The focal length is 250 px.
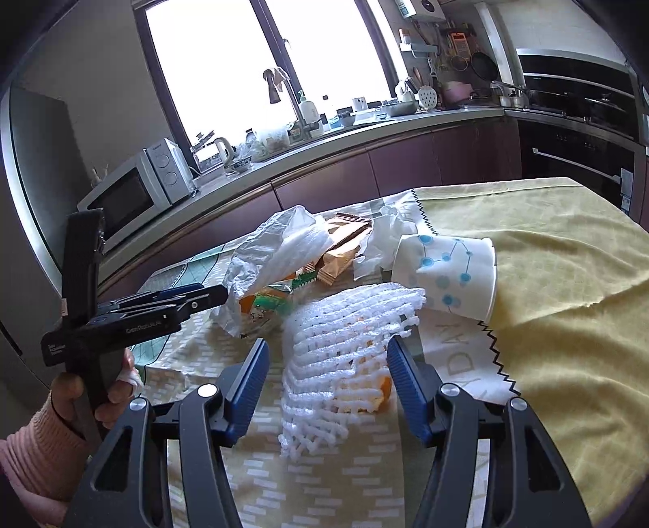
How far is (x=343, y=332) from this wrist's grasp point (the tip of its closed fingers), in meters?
0.013

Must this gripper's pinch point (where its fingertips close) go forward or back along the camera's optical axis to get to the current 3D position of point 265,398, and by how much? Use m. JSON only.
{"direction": "forward", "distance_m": 0.040}

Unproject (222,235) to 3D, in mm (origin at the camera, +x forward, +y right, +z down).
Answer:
(679, -303, -136)

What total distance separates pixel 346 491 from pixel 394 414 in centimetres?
5.5

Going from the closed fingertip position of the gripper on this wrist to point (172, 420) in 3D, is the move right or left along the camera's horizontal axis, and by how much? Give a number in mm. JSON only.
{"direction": "left", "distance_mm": 53}

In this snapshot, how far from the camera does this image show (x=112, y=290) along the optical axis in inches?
22.84

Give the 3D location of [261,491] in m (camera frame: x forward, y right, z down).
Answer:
(0.110, -0.040, 0.130)

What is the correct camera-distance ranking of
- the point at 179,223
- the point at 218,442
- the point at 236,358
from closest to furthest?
the point at 218,442, the point at 236,358, the point at 179,223

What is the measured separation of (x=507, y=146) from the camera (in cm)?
97.6

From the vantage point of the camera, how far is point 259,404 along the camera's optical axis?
0.165 m

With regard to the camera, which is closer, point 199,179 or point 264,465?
point 264,465

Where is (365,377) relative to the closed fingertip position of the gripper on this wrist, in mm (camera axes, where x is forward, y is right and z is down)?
(-14, 18, 10)

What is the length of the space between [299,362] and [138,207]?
2.949ft

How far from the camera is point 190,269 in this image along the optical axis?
41.8cm

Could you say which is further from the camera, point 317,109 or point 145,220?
point 317,109

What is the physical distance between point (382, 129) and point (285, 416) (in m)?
0.868

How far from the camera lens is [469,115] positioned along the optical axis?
83.0 cm

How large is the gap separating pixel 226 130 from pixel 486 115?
1.360 metres

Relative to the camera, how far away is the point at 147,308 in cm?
14.4

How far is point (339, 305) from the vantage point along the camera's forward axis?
0.148 m

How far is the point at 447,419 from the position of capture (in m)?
0.065

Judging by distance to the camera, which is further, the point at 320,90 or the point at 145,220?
the point at 320,90

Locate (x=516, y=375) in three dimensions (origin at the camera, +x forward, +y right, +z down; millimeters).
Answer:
(115, 120, 59)

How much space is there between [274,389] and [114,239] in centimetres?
94.0

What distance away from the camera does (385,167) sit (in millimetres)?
791

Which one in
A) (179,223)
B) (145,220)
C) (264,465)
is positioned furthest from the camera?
(145,220)

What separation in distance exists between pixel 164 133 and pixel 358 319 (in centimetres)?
130.1
